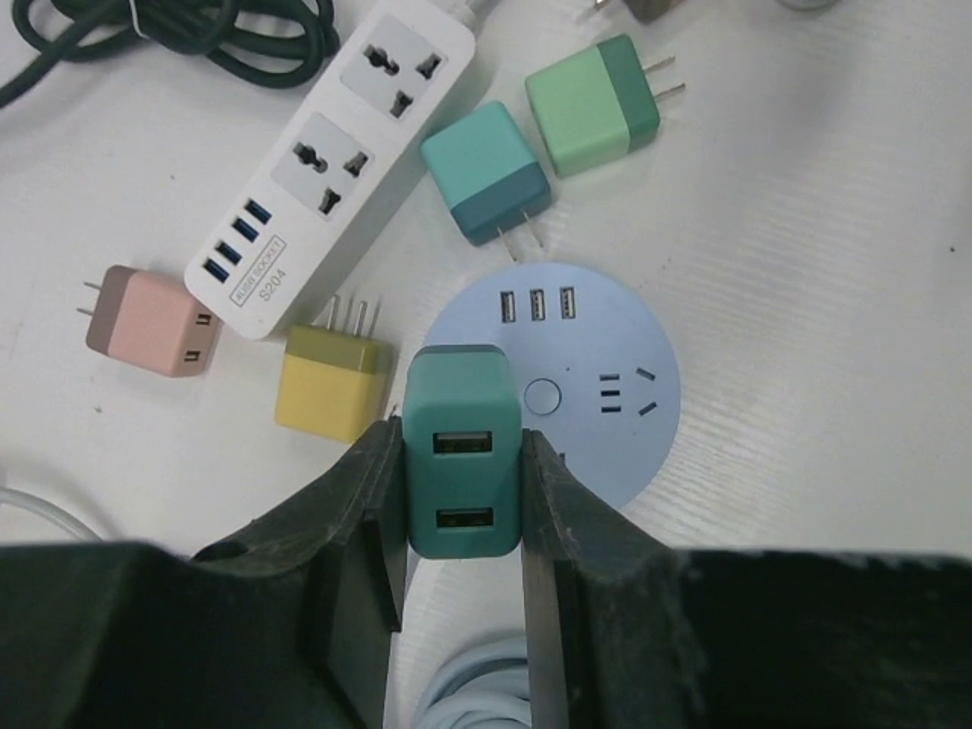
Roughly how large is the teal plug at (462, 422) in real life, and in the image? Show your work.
True size ≈ 5.3 cm
Opposite edges: (462, 345), (462, 558)
Size in pixels = 558 − 345 = 213 px
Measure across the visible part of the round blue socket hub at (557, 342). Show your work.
True size ≈ 9.7 cm
Opposite edges: (486, 279), (671, 443)
Size in pixels = √((671 − 486)² + (443 − 279)²) = 247 px
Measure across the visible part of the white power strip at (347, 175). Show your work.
True size ≈ 5.5 cm
Opposite edges: (284, 131), (396, 210)
Size in pixels = √((396 − 284)² + (210 − 131)²) = 137 px
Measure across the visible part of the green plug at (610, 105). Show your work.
True size ≈ 4.3 cm
Opposite edges: (587, 49), (629, 152)
Size in pixels = √((629 − 587)² + (152 − 49)²) = 111 px
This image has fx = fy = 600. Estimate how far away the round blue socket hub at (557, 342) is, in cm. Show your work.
Depth = focal length × true size ÷ size in pixels = 600 × 9.7 ÷ 247 = 23.6 cm
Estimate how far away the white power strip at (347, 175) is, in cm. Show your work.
Depth = focal length × true size ÷ size in pixels = 600 × 5.5 ÷ 137 = 24.1 cm
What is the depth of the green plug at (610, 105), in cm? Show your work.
Depth = focal length × true size ÷ size in pixels = 600 × 4.3 ÷ 111 = 23.2 cm
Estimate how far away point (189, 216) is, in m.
0.284
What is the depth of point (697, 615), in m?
0.031
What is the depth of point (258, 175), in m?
0.249
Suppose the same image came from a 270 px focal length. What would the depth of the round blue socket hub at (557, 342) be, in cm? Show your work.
Depth = focal length × true size ÷ size in pixels = 270 × 9.7 ÷ 247 = 10.6 cm
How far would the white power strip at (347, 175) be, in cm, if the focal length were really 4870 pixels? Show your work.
Depth = focal length × true size ÷ size in pixels = 4870 × 5.5 ÷ 137 = 195.5 cm
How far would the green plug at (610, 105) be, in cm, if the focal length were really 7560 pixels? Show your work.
Depth = focal length × true size ÷ size in pixels = 7560 × 4.3 ÷ 111 = 292.9 cm
